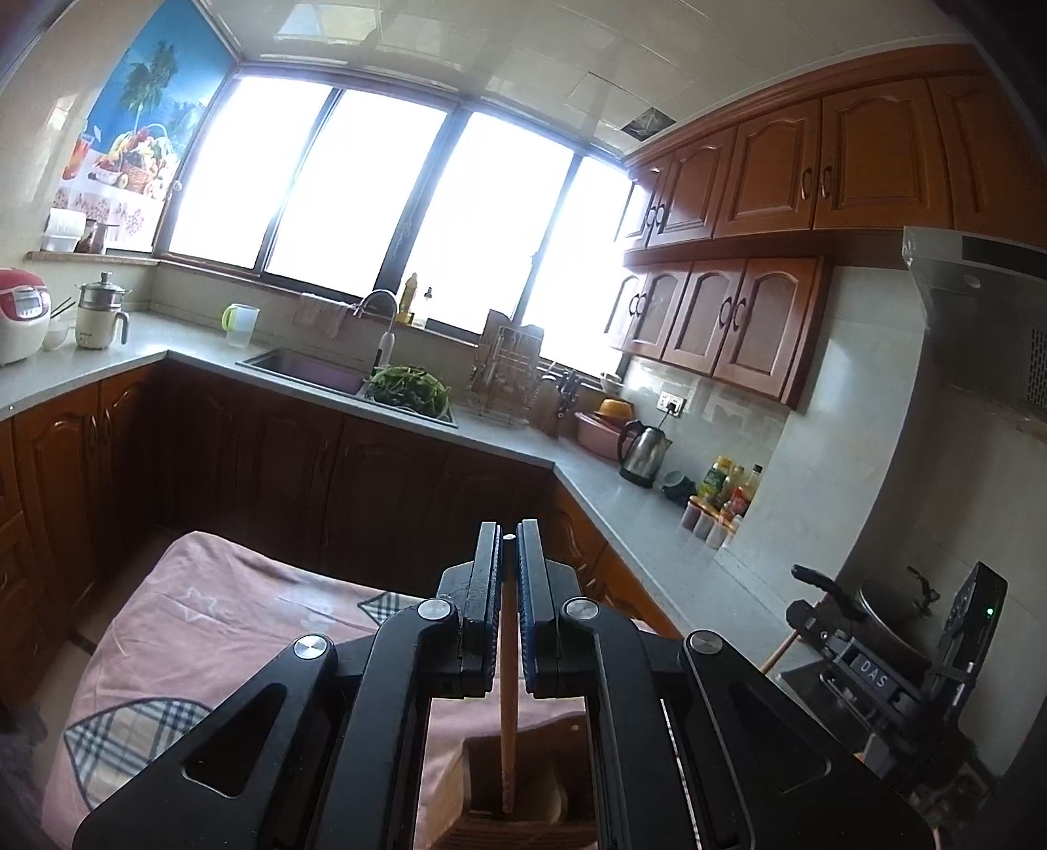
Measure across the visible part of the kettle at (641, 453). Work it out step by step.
Physical size ≈ 19.1 cm
Endpoints: (617, 442), (661, 462)
Size in pixels = √((661 - 617)² + (462 - 442)²) = 48 px
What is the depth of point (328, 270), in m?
1.713
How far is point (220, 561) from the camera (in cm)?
43.3
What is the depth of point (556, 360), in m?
2.048
